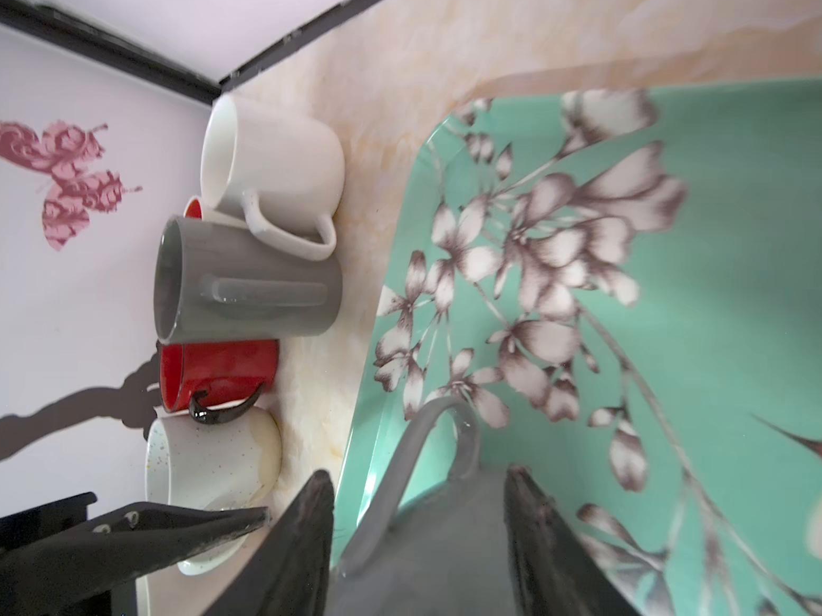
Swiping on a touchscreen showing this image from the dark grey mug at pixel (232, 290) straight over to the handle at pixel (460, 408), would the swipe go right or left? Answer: right
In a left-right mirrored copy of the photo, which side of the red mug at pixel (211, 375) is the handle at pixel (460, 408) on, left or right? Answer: left
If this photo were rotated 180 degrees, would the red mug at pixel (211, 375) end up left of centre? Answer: no
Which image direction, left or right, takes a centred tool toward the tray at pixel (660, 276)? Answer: right
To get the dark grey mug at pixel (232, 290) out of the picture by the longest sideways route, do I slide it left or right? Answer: right
